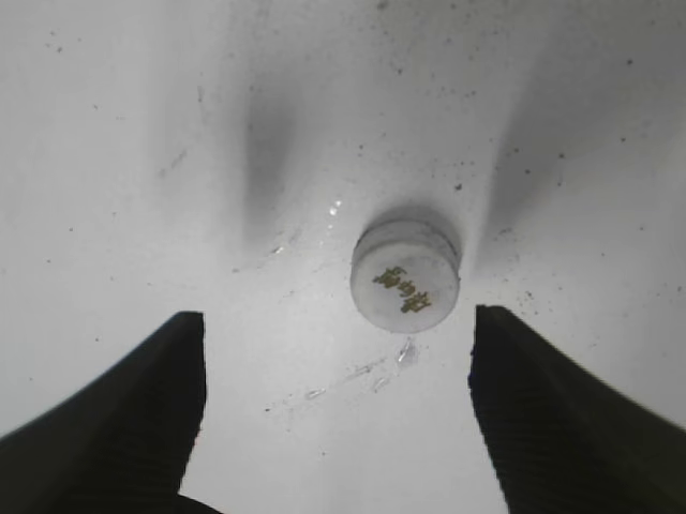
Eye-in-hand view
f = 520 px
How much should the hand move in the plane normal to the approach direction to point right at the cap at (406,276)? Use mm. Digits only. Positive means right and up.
(18, 8)

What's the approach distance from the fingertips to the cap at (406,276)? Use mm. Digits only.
19

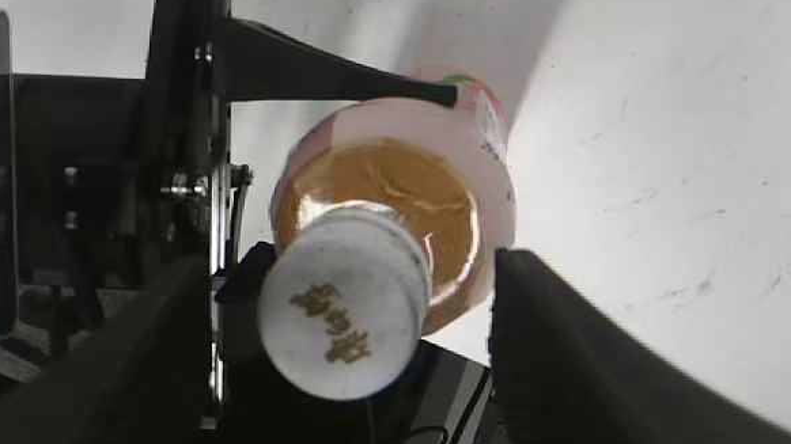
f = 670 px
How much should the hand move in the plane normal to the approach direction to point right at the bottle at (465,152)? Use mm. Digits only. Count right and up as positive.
(27, 11)

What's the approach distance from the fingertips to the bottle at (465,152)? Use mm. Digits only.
43

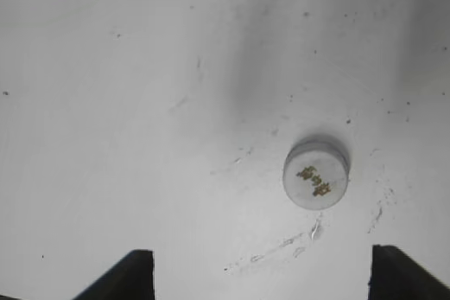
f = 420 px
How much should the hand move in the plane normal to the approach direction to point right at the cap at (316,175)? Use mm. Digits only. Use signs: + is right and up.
(24, 3)

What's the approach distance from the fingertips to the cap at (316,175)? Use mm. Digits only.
68

